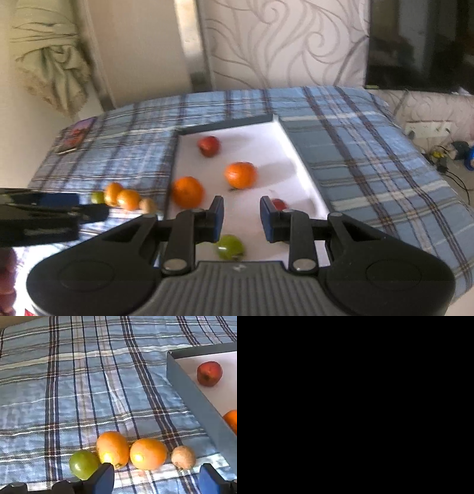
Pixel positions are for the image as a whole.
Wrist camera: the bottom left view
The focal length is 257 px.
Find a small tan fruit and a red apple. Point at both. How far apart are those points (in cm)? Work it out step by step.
Small tan fruit: at (183, 457), depth ≈ 23.7 cm
Red apple: at (209, 373), depth ≈ 32.0 cm
Difference in the image plane ≈ 10.0 cm
Depth difference = 32.0 − 23.7 = 8.3 cm
Distance = √(difference in the image plane² + depth difference²) = √(10.0² + 8.3²) = 13.0 cm
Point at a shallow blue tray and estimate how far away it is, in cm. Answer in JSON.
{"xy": [194, 396], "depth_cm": 28.1}
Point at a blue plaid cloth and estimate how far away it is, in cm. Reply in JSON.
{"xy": [27, 407], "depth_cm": 29.2}
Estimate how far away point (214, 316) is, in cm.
48.9
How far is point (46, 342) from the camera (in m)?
0.392
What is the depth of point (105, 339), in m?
0.411
